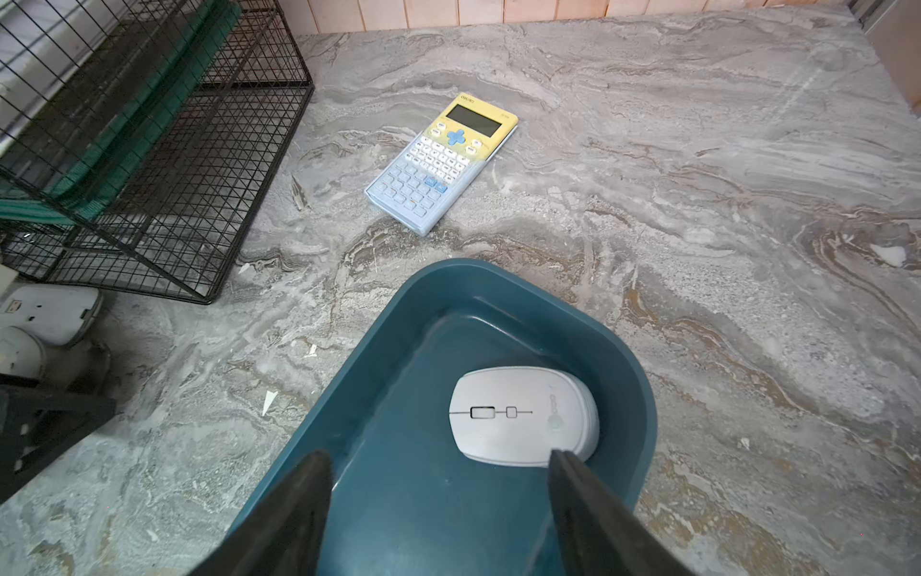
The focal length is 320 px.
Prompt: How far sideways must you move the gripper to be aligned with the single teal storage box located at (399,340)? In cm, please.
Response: left: 3.3

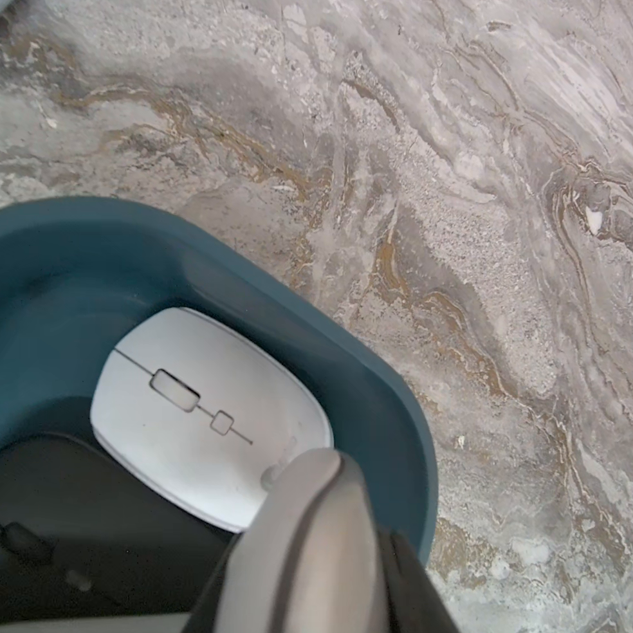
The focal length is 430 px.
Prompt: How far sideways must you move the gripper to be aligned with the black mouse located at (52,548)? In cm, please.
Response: left: 8.5

